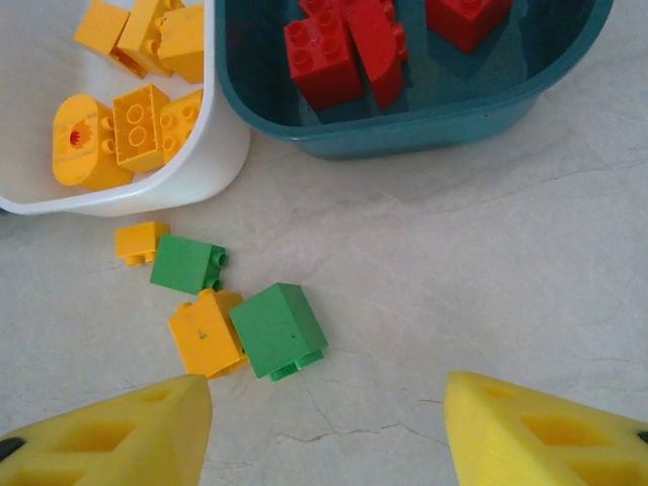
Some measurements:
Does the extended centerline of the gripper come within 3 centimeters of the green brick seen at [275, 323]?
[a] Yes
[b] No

[b] No

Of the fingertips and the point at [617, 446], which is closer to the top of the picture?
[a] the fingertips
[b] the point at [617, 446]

[a] the fingertips

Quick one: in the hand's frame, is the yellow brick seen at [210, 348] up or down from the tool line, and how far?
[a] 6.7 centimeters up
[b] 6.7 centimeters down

[b] 6.7 centimeters down

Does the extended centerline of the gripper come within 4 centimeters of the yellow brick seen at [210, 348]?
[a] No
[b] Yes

[a] No

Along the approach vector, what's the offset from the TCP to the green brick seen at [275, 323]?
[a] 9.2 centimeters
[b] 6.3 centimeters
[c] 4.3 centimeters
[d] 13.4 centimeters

[a] 9.2 centimeters

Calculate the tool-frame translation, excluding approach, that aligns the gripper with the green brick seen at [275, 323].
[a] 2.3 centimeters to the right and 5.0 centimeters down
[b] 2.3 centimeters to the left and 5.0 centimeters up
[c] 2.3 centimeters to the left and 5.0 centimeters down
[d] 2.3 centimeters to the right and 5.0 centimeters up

[c] 2.3 centimeters to the left and 5.0 centimeters down

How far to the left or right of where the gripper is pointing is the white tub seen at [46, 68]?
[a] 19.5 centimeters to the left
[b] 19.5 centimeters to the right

[a] 19.5 centimeters to the left

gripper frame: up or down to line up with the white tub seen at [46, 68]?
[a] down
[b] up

[b] up

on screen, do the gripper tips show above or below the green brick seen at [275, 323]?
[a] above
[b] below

[b] below

